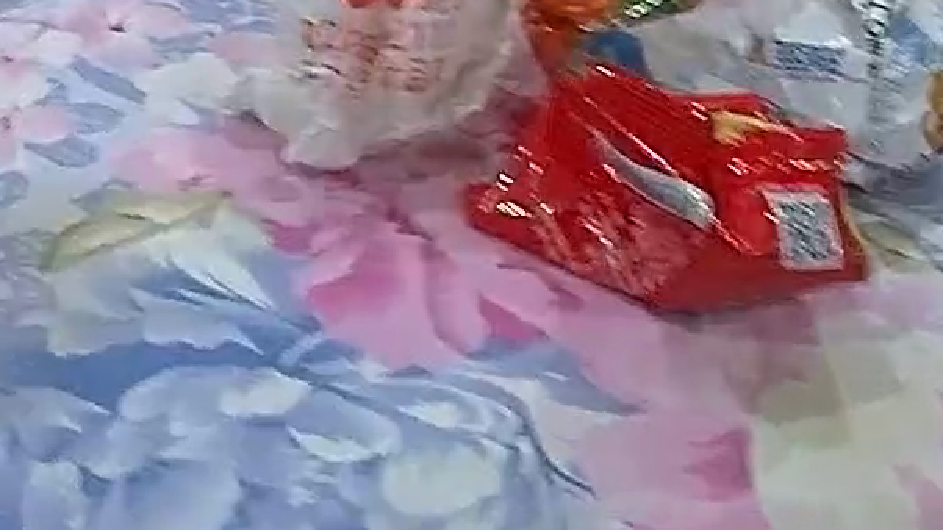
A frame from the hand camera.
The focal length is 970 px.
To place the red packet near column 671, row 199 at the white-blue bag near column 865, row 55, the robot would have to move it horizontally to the right in the image.
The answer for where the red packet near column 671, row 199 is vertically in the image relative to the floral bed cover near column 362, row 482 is up.
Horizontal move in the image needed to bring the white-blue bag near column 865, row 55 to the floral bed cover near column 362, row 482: left.
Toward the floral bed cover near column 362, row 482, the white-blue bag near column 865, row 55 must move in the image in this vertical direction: down.
